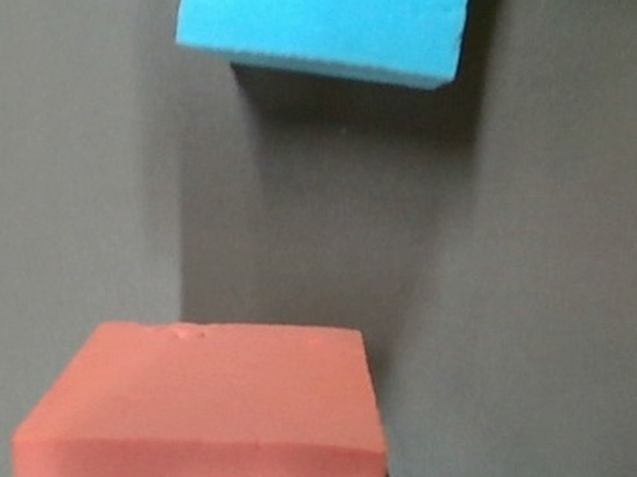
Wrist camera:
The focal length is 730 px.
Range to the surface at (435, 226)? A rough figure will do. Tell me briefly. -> The surface at (435, 226) is at a depth of 0.21 m.
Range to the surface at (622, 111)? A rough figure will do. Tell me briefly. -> The surface at (622, 111) is at a depth of 0.20 m.
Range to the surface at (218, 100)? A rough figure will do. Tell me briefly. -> The surface at (218, 100) is at a depth of 0.21 m.
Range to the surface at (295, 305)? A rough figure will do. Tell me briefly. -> The surface at (295, 305) is at a depth of 0.22 m.
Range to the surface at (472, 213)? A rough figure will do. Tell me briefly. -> The surface at (472, 213) is at a depth of 0.21 m.
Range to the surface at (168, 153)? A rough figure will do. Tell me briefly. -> The surface at (168, 153) is at a depth of 0.21 m.
